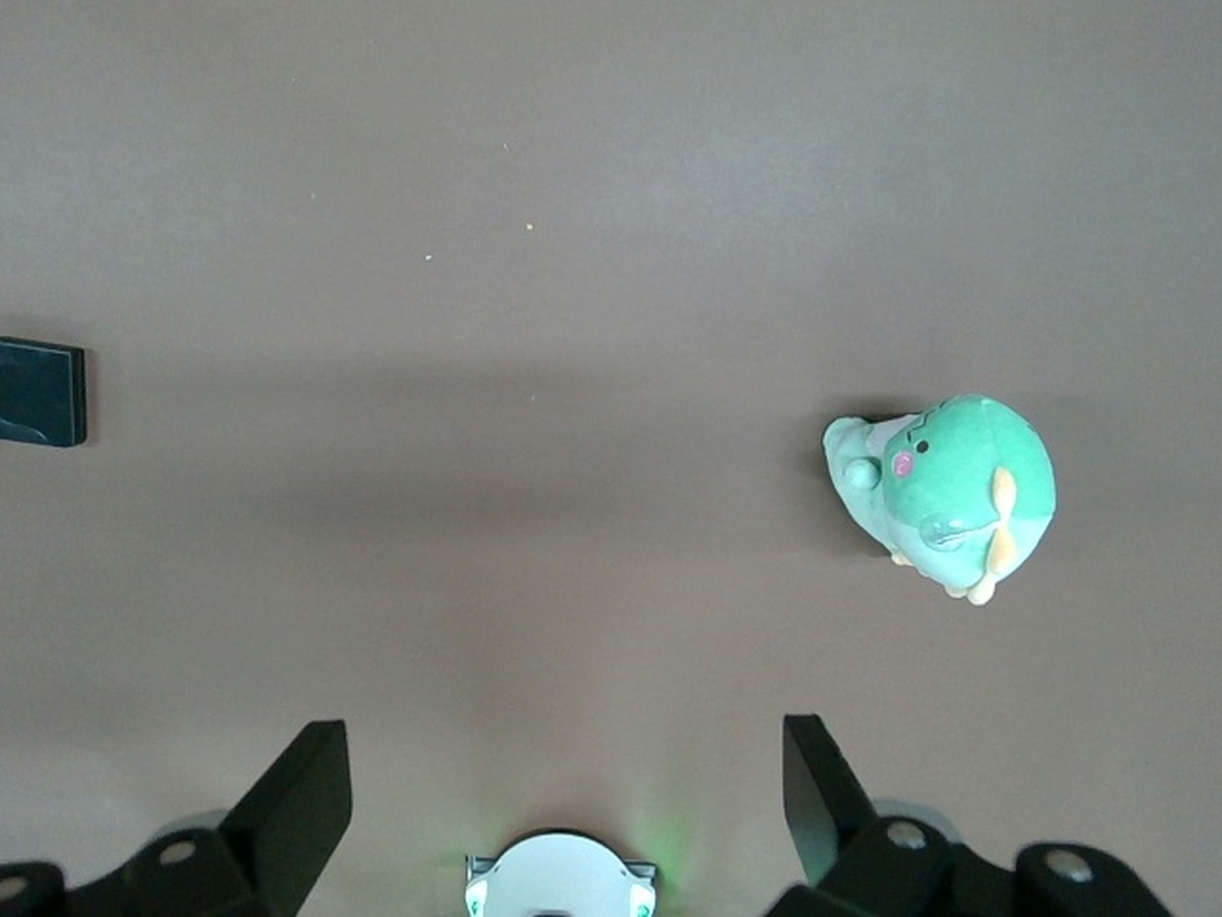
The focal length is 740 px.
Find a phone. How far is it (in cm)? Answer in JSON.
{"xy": [39, 394], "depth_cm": 59.5}
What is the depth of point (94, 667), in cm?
67.9
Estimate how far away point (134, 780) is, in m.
0.711
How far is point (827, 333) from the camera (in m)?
0.592
